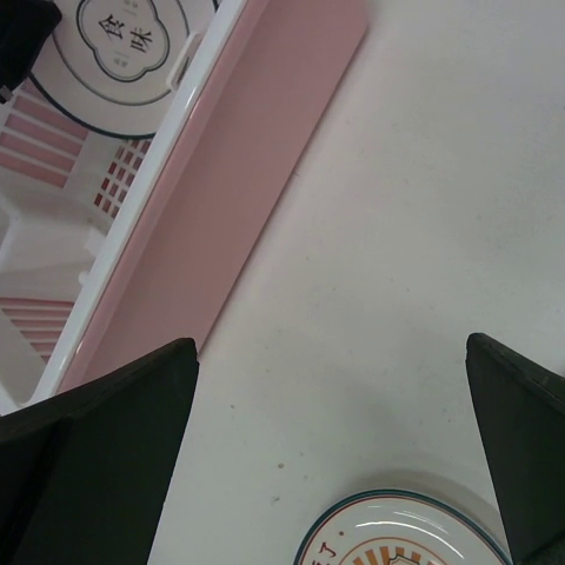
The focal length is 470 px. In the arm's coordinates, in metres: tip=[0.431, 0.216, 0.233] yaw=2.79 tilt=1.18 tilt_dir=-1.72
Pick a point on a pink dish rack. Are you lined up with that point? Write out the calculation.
Pink dish rack: at (111, 246)
Spot straight below the gripper: (466, 378)
Gap right in the picture ~ -0.182 m
Gap up in the picture ~ 0.079 m
Picture right, in the arm's axes = (cos(yaw), sin(yaw)) = (cos(2.79), sin(2.79)) = (-0.939, 0.344)
Picture up, in the arm's axes = (-sin(yaw), cos(yaw)) = (-0.344, -0.939)
Move = gap right * picture right + gap up * picture up = -0.182 * (-0.939, 0.344) + 0.079 * (-0.344, -0.939) = (0.144, -0.137) m
Goal = tip + move = (0.431, 0.216) + (0.144, -0.137) = (0.575, 0.079) m
Distance to move = sqrt(0.144**2 + (-0.137)**2) = 0.199 m
Lined up (within 0.02 m)? 0.199 >= 0.02, so no
